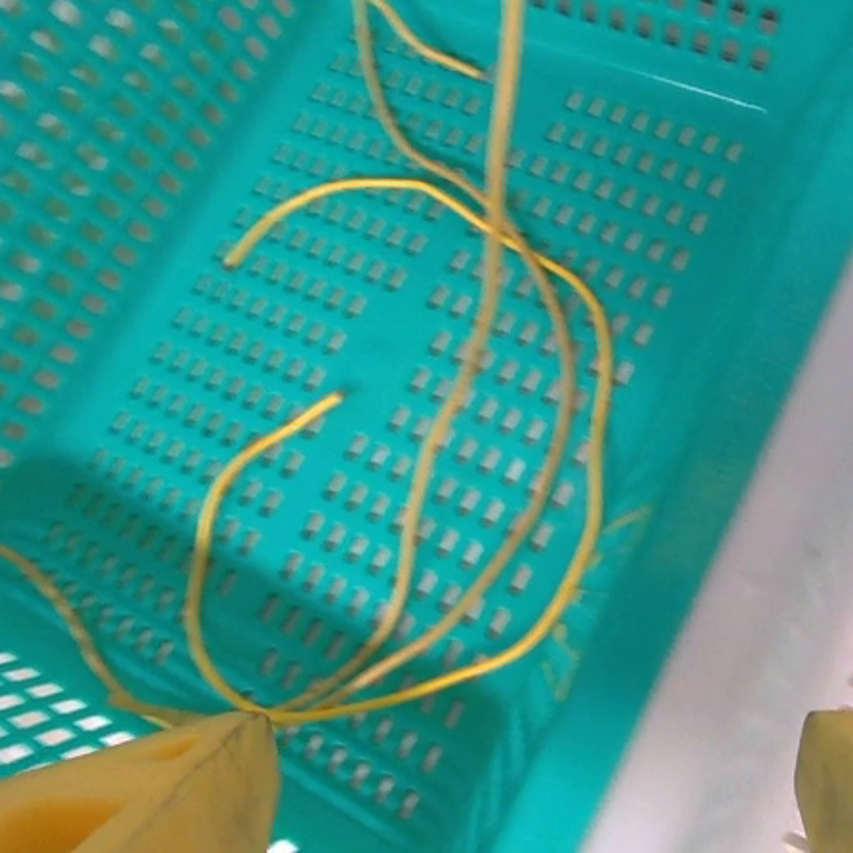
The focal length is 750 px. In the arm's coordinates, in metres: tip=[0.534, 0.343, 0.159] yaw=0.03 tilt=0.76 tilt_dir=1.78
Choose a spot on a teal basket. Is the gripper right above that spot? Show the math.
Teal basket: at (96, 286)
Where the gripper would land: (573, 732)
Offset right in the image ≈ -0.180 m
Offset up in the image ≈ 0.148 m
Image right, in the arm's axes = (cos(yaw), sin(yaw)) = (cos(0.03), sin(0.03)) = (1.000, 0.030)
Image up, in the arm's axes = (-sin(yaw), cos(yaw)) = (-0.030, 1.000)
Move = offset right × image right + offset up × image up = -0.180 × (1.000, 0.030) + 0.148 × (-0.030, 1.000) = (-0.184, 0.143) m
Goal = tip + move = (0.534, 0.343) + (-0.184, 0.143) = (0.350, 0.486) m
Distance to move = √((-0.184)² + 0.143²) = 0.233 m
Lined up (within 0.02 m)? 0.233 ≥ 0.02, so no
